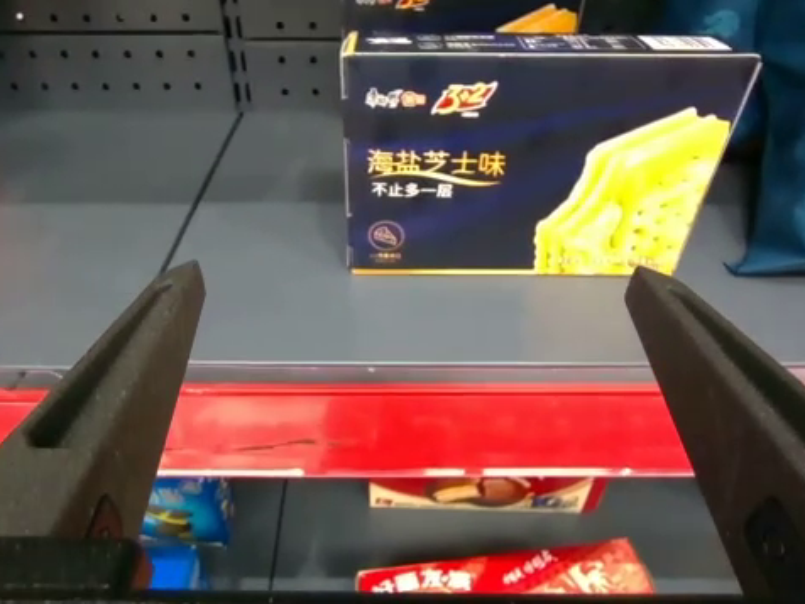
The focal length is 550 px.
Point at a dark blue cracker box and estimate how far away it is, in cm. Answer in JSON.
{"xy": [535, 141], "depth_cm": 23.4}
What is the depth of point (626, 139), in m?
0.23
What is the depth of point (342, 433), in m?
0.23
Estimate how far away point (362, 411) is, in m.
0.23
